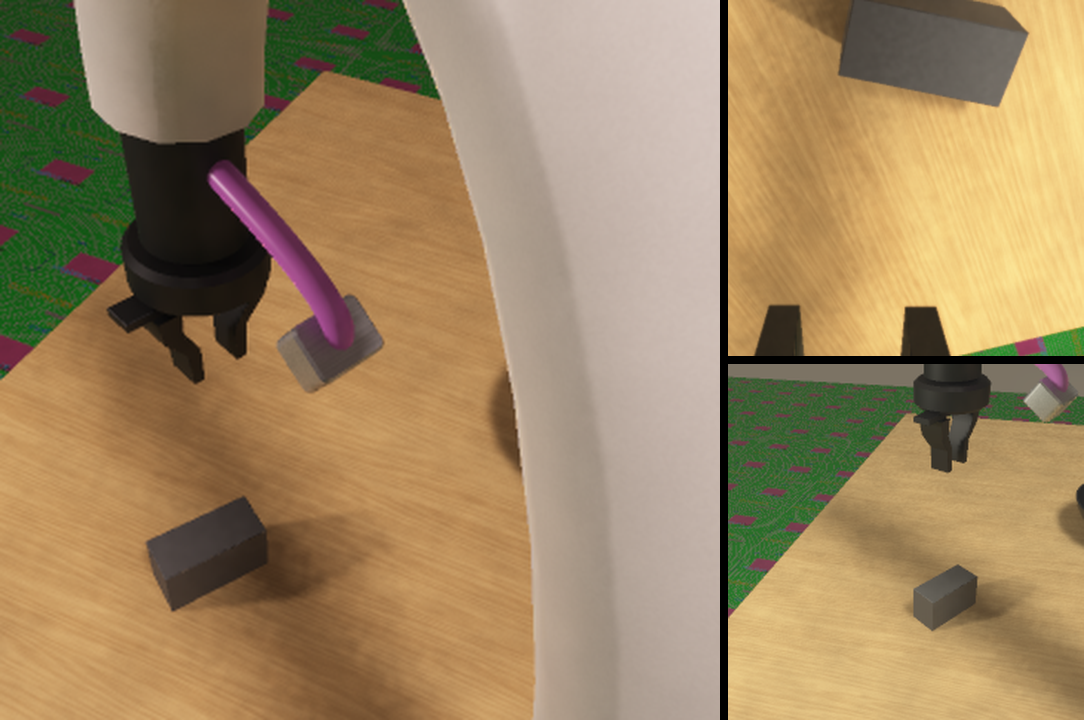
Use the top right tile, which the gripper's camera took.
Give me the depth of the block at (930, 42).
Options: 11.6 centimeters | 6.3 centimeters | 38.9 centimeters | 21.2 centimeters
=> 21.2 centimeters
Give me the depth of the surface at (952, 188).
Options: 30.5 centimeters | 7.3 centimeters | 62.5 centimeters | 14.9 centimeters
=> 30.5 centimeters
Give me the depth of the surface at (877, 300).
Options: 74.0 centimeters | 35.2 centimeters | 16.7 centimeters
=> 35.2 centimeters
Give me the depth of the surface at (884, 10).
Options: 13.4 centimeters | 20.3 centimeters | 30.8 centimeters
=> 20.3 centimeters
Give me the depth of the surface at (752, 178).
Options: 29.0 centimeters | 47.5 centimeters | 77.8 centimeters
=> 29.0 centimeters
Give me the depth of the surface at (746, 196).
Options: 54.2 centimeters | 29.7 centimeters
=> 29.7 centimeters
